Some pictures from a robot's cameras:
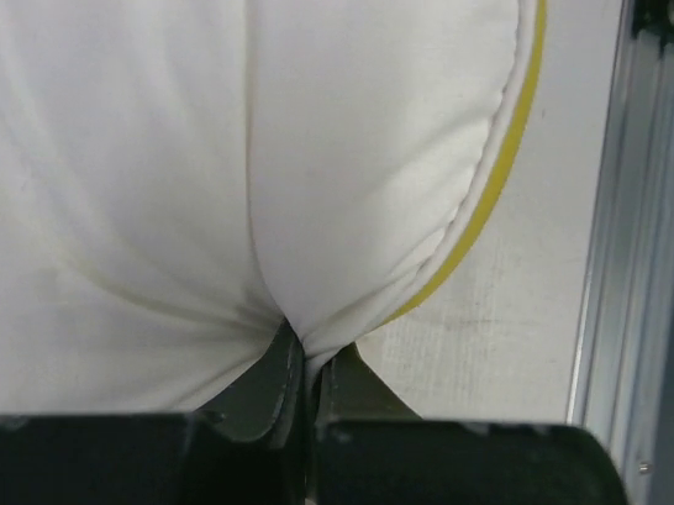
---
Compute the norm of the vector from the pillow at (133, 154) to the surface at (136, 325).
roughly 7.7cm
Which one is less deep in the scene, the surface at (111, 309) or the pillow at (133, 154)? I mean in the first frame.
The pillow at (133, 154), it seems.
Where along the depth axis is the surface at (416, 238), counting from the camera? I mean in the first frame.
Looks like 12.2cm.
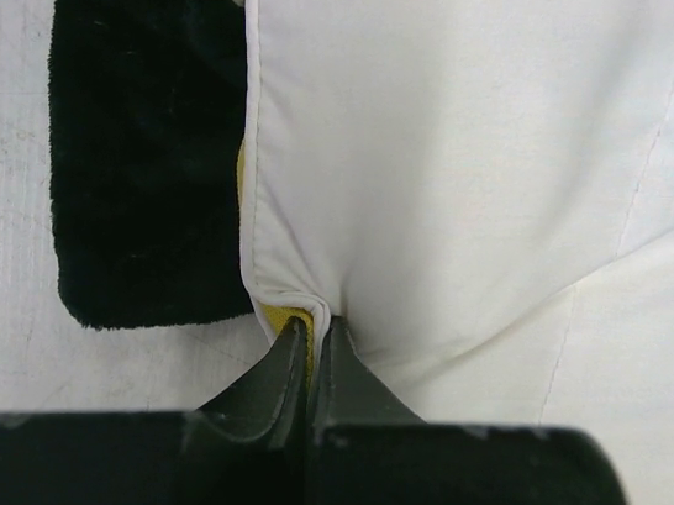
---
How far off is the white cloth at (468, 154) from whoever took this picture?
It's about 16.0cm away.
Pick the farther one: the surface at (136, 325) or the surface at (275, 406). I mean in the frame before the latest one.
That's the surface at (136, 325).
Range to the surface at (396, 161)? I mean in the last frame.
Around 15.9cm.
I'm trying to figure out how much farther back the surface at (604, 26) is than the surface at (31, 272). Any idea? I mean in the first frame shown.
It's 13.1cm deeper.
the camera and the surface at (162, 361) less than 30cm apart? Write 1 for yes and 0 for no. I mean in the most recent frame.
1
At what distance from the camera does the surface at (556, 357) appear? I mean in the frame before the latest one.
Depth: 32.9cm.
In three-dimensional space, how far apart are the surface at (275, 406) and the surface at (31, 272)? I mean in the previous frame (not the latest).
Straight line: 18.7cm.
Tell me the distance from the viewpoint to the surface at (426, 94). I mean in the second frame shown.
The camera is 15.8cm from the surface at (426, 94).
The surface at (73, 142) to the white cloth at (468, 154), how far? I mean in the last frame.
Roughly 12.6cm.
